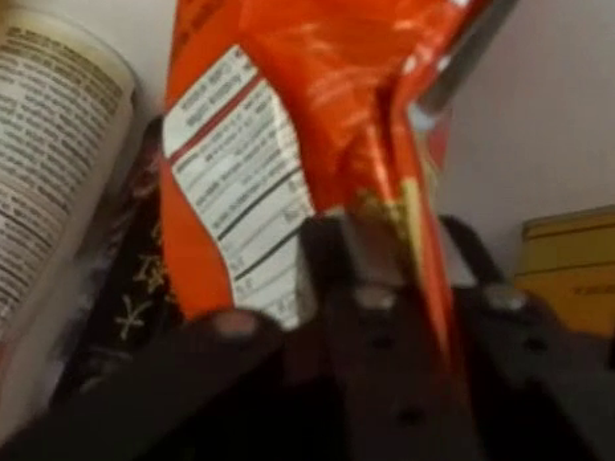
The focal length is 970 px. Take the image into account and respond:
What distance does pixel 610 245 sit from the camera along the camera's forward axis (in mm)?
286

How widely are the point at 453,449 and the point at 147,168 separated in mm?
246

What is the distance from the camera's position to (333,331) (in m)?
0.12

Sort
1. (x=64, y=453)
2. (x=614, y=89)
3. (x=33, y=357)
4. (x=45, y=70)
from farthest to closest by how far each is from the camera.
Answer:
1. (x=33, y=357)
2. (x=45, y=70)
3. (x=614, y=89)
4. (x=64, y=453)

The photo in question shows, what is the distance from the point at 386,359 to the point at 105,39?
0.19 m

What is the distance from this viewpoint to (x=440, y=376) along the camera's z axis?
0.11 meters

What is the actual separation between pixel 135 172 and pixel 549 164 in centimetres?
13.5

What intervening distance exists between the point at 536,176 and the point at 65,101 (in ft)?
0.45

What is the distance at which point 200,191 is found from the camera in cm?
17.5

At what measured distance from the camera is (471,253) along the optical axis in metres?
0.15

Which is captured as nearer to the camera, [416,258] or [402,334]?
[402,334]

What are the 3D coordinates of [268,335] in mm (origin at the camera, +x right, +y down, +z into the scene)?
(-5, 13, 121)

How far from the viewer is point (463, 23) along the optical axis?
0.16m

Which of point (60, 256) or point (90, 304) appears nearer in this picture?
point (60, 256)

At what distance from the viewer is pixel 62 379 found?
0.32 meters

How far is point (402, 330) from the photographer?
0.413ft

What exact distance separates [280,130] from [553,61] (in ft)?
0.31

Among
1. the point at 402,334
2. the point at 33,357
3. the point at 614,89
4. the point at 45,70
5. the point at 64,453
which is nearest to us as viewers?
the point at 64,453

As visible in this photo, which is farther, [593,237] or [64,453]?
[593,237]

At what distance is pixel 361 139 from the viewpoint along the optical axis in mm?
156

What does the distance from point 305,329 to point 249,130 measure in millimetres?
46

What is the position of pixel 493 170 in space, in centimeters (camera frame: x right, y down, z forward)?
(5.3, -1.8, 28.7)

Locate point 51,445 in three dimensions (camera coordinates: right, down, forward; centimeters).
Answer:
(-2.6, 2.2, 9.9)
